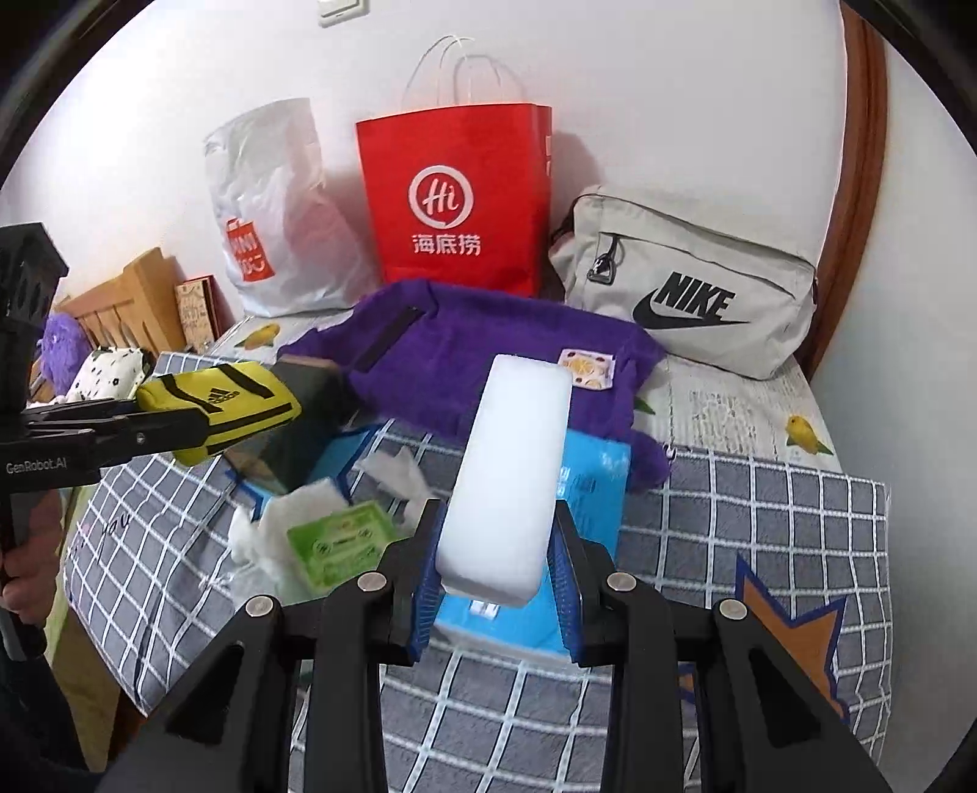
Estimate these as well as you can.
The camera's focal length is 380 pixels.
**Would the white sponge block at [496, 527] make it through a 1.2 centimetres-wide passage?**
no

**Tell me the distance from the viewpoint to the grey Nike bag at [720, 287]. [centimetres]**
Somewhere near 35.8 centimetres.

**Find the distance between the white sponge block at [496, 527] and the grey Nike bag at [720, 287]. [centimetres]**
That's roughly 40.5 centimetres.

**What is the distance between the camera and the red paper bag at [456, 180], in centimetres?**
About 38.3 centimetres from the camera.

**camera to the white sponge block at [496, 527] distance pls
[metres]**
I'd estimate 0.099 metres.

